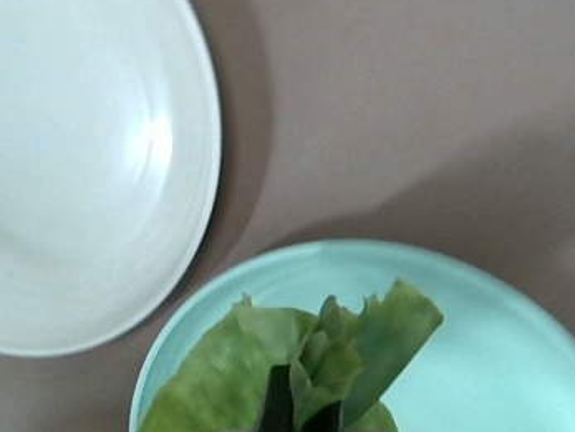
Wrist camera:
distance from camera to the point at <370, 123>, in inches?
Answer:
About 9.1 inches from the camera.
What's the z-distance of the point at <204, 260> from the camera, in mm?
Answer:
267 millimeters, roughly.
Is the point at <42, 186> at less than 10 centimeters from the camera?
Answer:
No
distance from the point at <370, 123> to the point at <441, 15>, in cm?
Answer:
It's about 4.6 centimeters.
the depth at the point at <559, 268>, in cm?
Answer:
The depth is 22.2 centimeters.
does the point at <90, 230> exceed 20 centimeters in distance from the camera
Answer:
Yes
